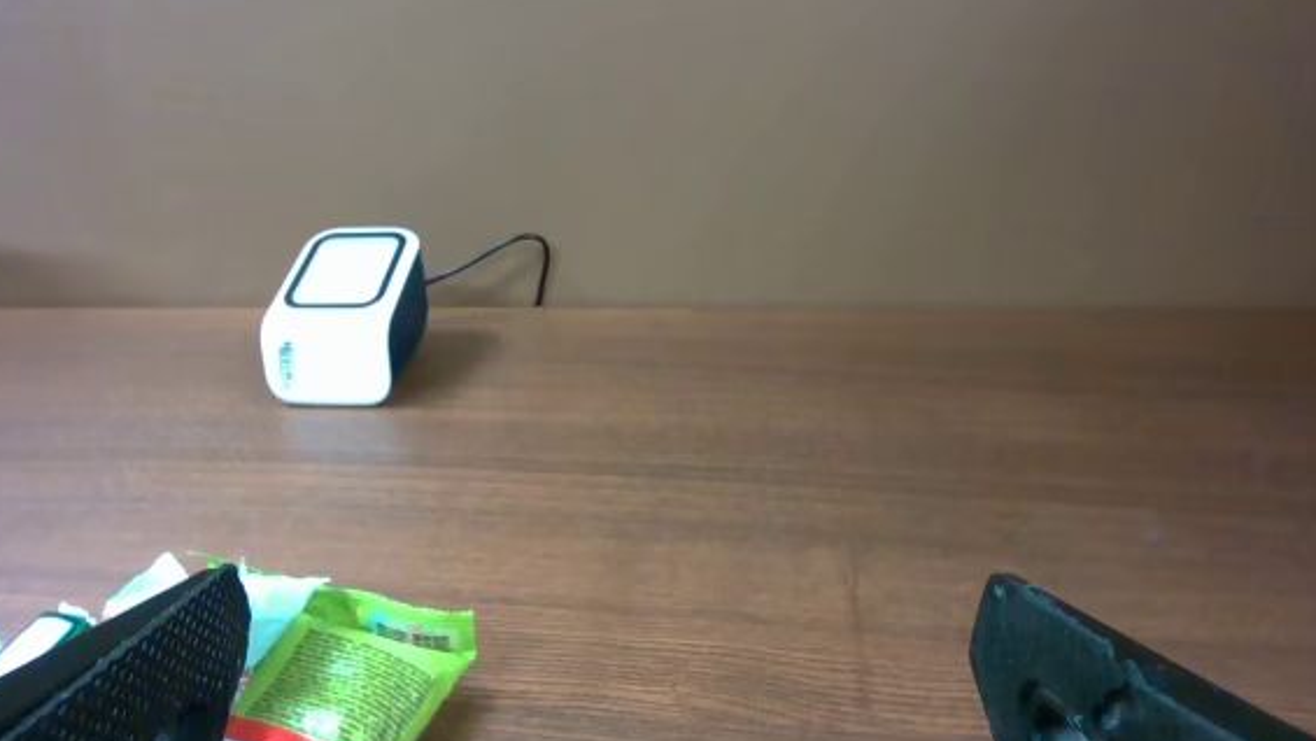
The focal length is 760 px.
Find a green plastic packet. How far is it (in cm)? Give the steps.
Location: (350, 683)
Edges: (259, 666), (457, 679)
Apparent size = √((457 - 259)² + (679 - 666)²) = 198 px
True size ≈ 6.9 cm
Depth = focal length × true size / apparent size = 760 × 6.9 / 198 = 26.5 cm
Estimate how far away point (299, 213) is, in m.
0.636
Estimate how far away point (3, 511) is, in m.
0.421
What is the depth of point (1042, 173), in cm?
55.4
